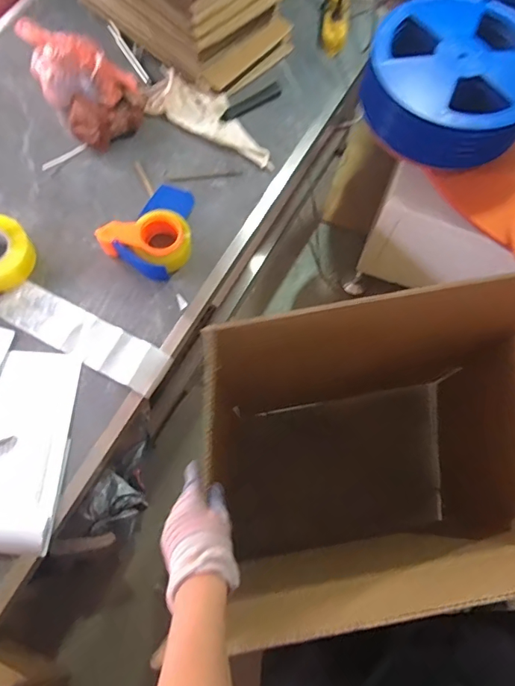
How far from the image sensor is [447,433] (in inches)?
47.00

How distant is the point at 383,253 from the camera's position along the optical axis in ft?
3.75

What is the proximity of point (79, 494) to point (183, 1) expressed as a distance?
90.3 cm

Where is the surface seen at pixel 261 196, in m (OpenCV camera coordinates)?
(0.008, -0.292, 0.934)

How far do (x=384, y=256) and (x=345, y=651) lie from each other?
2.783ft

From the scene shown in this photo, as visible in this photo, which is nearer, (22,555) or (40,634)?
(22,555)

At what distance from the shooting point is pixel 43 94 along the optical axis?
0.97m

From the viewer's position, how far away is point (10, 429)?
0.78m

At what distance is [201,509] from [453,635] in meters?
0.35

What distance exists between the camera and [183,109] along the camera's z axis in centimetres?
98.3

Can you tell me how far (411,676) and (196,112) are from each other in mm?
1020

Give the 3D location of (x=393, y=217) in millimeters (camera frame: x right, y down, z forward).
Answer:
(306, -283, 1052)

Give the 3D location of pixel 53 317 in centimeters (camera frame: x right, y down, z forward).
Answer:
(-37.0, -4.7, 84.9)

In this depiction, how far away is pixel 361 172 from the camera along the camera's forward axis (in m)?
1.43

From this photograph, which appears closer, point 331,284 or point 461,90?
point 461,90

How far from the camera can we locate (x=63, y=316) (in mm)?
851

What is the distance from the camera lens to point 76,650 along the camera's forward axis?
104.7 cm

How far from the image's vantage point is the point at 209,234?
90.4 cm

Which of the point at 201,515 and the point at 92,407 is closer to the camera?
the point at 201,515

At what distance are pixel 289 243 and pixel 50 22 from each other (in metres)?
0.81

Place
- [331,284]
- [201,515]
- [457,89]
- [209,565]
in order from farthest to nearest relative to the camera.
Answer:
[331,284] > [457,89] > [201,515] > [209,565]

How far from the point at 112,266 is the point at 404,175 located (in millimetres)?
615

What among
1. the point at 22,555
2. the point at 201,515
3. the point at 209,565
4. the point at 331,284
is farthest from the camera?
the point at 331,284
